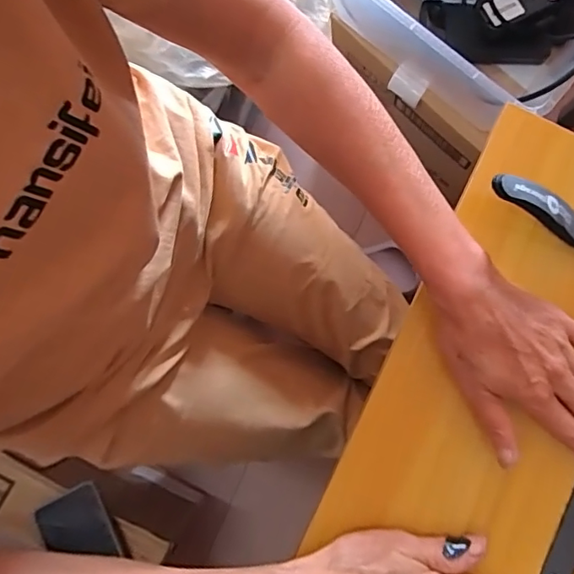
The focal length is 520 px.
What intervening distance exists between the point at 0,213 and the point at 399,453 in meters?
0.288

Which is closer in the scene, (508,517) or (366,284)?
(508,517)

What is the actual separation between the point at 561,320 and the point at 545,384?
0.153 feet

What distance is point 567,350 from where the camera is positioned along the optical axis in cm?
33.8

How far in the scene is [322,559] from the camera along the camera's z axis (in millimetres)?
343

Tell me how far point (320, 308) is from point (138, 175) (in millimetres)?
271

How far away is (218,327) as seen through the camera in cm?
54.2

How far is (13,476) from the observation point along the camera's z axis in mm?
738

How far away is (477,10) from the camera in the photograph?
1.798ft

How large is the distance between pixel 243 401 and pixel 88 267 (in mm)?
261

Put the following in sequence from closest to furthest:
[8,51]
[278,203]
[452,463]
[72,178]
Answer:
[8,51] → [72,178] → [452,463] → [278,203]

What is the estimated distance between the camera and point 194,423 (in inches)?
20.42

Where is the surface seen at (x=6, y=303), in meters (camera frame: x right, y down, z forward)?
(-0.132, 0.004, 0.282)

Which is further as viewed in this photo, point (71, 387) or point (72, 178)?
point (71, 387)

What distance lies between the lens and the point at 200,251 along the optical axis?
48.0cm

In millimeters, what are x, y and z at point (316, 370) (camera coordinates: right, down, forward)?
(37, 86, 596)

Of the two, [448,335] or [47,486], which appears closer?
[448,335]

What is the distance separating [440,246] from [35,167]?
21.8 centimetres

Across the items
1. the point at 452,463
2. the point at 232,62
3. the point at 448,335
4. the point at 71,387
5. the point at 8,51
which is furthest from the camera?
the point at 71,387

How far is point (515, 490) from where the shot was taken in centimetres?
36.1

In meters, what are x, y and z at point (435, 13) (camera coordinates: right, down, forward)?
(0.178, -0.330, 0.564)

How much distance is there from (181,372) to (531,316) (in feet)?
1.029

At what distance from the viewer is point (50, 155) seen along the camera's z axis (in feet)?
0.798
